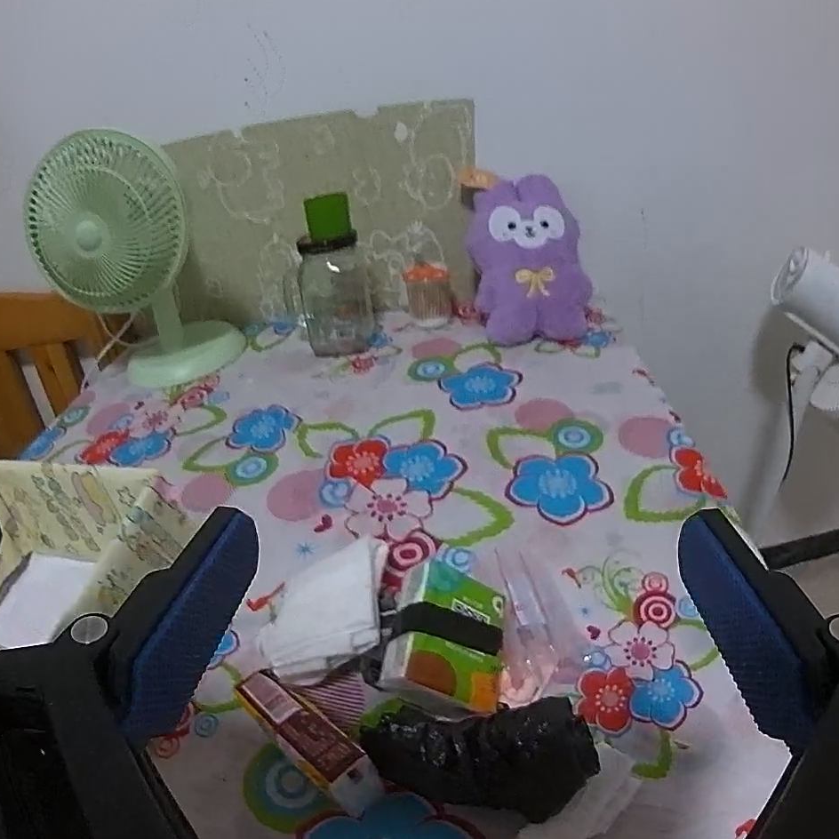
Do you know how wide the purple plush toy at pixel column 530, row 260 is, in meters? I'd put it at 0.126 m.
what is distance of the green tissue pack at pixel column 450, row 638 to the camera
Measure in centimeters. I'd estimate 23.5 cm.
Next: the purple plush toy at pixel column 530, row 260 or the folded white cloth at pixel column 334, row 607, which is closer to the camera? The folded white cloth sits closer.
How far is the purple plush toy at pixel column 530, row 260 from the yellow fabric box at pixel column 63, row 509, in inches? Somewhere around 20.7 in.
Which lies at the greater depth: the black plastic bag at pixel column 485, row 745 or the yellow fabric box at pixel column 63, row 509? I'd go with the yellow fabric box.
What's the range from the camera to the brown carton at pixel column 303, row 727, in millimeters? Maybe 189 mm.
